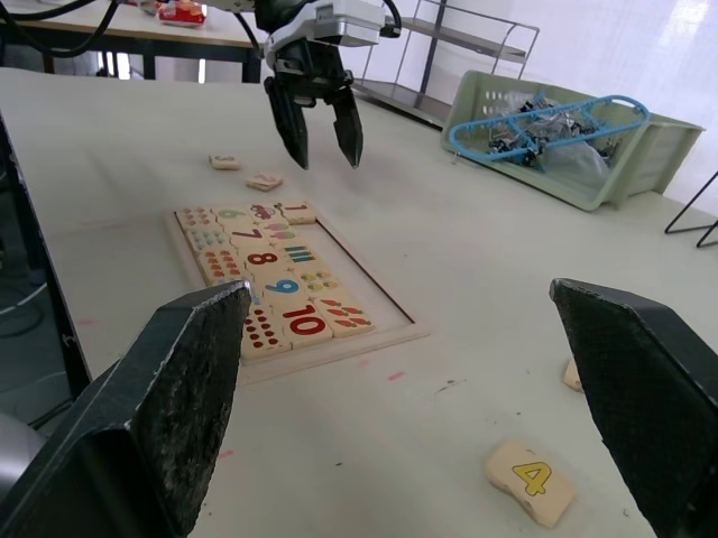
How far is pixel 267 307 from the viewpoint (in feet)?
0.878

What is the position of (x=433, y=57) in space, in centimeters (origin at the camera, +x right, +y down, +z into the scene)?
(17.8, -50.1, 103.4)

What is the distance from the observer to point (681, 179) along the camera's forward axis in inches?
27.98

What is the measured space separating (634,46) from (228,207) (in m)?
0.746

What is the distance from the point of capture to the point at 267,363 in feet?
0.767

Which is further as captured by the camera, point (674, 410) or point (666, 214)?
point (666, 214)

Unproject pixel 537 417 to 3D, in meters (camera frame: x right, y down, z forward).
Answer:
(0.097, 0.080, 0.235)

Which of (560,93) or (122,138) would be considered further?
(560,93)

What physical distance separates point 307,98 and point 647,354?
38.7 cm

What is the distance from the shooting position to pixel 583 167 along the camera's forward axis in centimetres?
61.4

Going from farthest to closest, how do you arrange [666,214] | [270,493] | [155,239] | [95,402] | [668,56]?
[668,56]
[666,214]
[155,239]
[270,493]
[95,402]

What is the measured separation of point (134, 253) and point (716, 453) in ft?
1.048

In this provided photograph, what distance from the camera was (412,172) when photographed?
54.7 cm

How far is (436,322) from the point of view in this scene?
294 mm

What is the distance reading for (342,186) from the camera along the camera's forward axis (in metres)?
0.466

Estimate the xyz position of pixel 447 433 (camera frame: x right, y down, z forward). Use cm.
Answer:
(4.4, 8.2, 21.7)

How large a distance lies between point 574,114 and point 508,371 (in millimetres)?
563

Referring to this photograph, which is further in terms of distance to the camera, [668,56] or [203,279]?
[668,56]

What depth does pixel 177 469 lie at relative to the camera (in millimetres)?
65

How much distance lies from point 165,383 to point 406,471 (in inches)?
6.30

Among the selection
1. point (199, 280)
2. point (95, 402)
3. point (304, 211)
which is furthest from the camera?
point (304, 211)

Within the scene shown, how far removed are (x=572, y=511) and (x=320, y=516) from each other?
11.2 centimetres

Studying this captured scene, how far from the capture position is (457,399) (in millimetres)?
237
